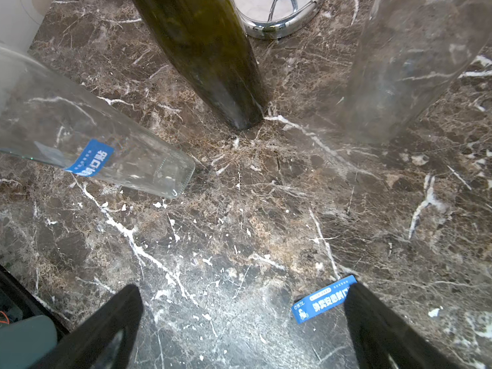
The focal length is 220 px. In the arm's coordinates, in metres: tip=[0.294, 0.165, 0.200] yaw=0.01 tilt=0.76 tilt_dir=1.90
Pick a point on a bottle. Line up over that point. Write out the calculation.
Bottle: pixel (183, 3)
Where the gripper would land: (288, 253)
Offset right in the image ~ -0.043 m
Offset up in the image ~ 0.161 m
Image right, in the arm's axes = (cos(yaw), sin(yaw)) = (cos(0.01), sin(0.01)) = (1.000, 0.010)
Image up, in the arm's axes = (-sin(yaw), cos(yaw)) = (-0.010, 1.000)
Move = offset right * image right + offset up * image up = -0.043 * (1.000, 0.010) + 0.161 * (-0.010, 1.000) = (-0.045, 0.161) m
Goal = tip + move = (0.294, 0.165) + (-0.045, 0.161) = (0.249, 0.326) m
Distance to move = sqrt((-0.045)**2 + 0.161**2) = 0.167 m
Lined up before the move (within 0.02 m)? 0.167 >= 0.02, so no
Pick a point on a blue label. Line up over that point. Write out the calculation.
Blue label: pixel (97, 151)
Where the gripper would land: (288, 253)
Offset right in the image ~ -0.129 m
Offset up in the image ~ 0.081 m
Image right, in the arm's axes = (cos(yaw), sin(yaw)) = (cos(0.01), sin(0.01)) = (1.000, 0.010)
Image up, in the arm's axes = (-sin(yaw), cos(yaw)) = (-0.010, 1.000)
Move = offset right * image right + offset up * image up = -0.129 * (1.000, 0.010) + 0.081 * (-0.010, 1.000) = (-0.130, 0.080) m
Goal = tip + move = (0.294, 0.165) + (-0.130, 0.080) = (0.164, 0.245) m
Distance to move = sqrt((-0.130)**2 + 0.080**2) = 0.153 m
Lined up before the move (within 0.02 m)? 0.153 >= 0.02, so no
